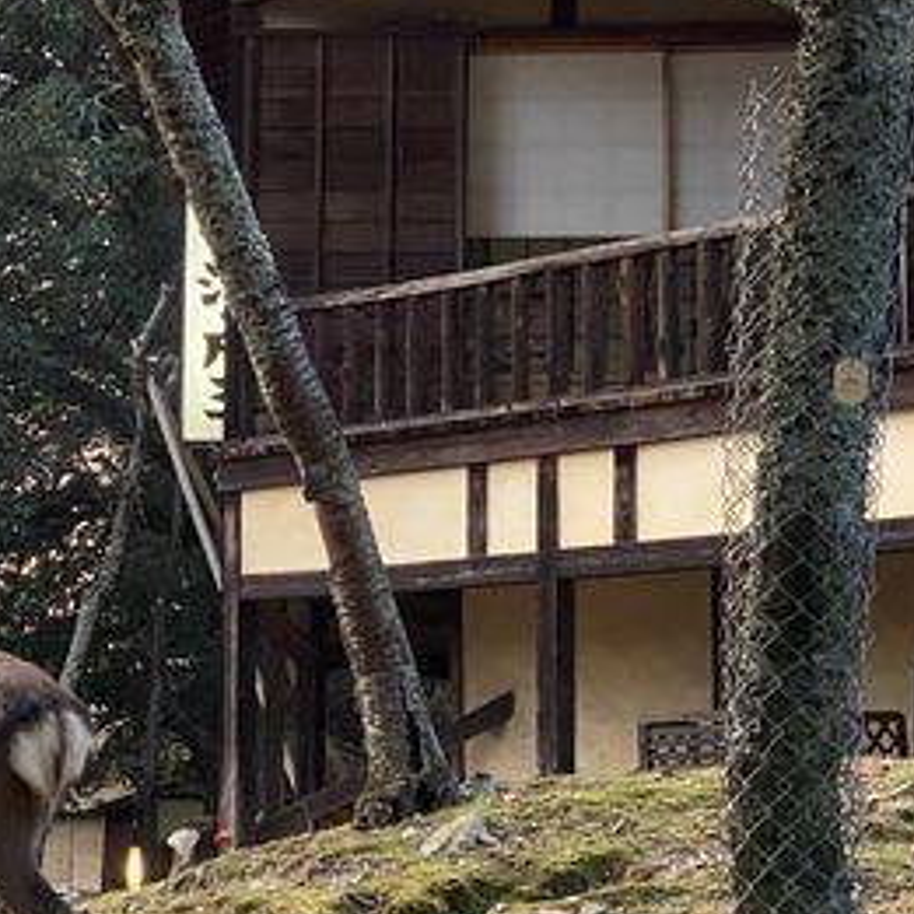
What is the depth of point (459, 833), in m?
9.195
